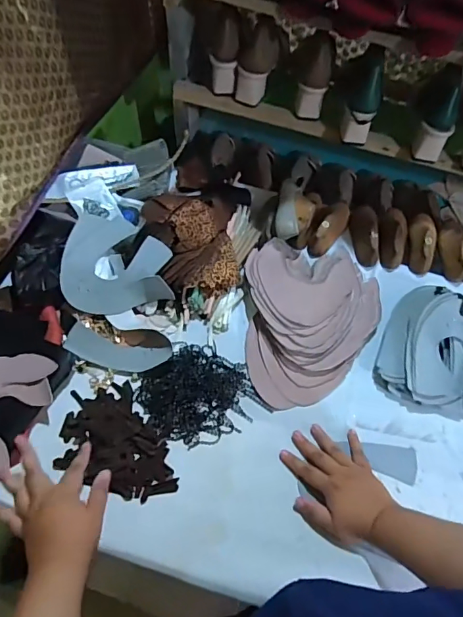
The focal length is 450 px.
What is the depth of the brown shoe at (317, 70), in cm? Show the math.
Edges: (320, 30), (306, 120)
Physical span across the line of sight ~ 16.7 cm
Apparent span = sqrt((320 - 306)**2 + (120 - 30)**2) = 91 px
Depth = focal length * physical span / apparent span = 450 * 16.7 / 91 = 82.6 cm
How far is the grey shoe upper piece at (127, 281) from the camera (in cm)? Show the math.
Edges: (61, 259), (170, 259)
Physical span across the line of sight ~ 17.8 cm
Apparent span = 170 - 61 = 109 px
Depth = focal length * physical span / apparent span = 450 * 17.8 / 109 = 73.5 cm
